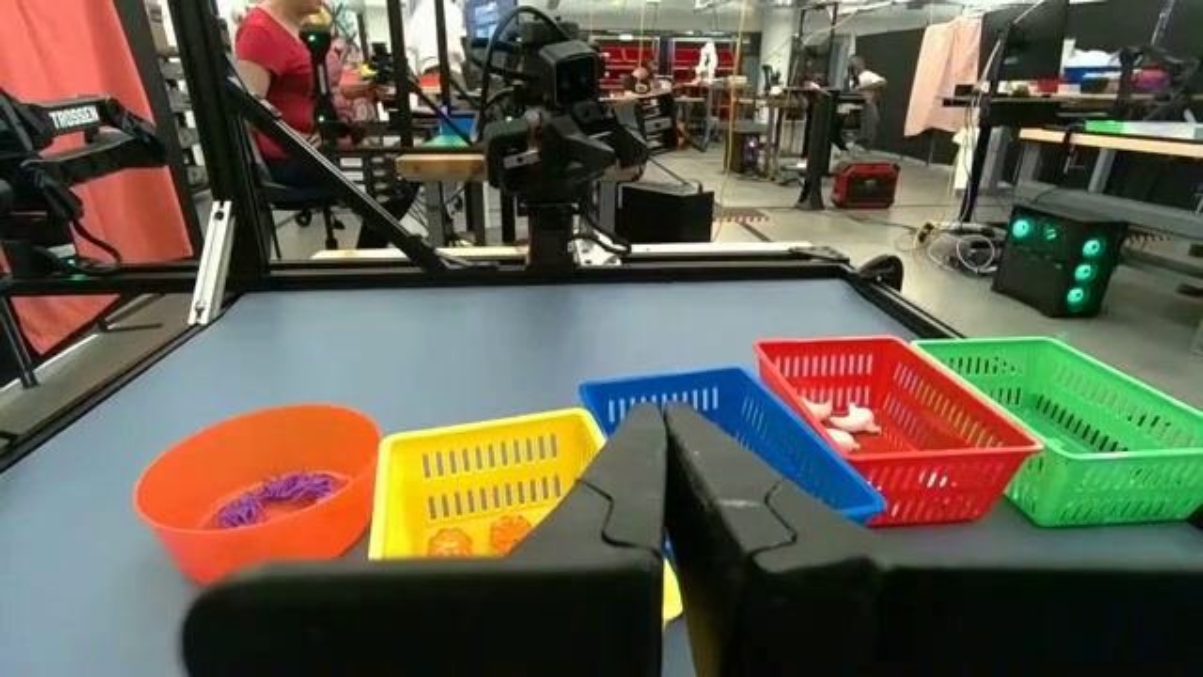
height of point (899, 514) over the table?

0.015 m

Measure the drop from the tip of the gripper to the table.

0.174 m

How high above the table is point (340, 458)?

0.019 m

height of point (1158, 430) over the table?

0.040 m

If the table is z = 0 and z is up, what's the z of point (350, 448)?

0.026 m

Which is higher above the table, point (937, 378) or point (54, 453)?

point (937, 378)

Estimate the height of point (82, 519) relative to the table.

0.000 m

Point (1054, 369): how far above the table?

0.041 m

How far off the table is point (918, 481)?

0.039 m

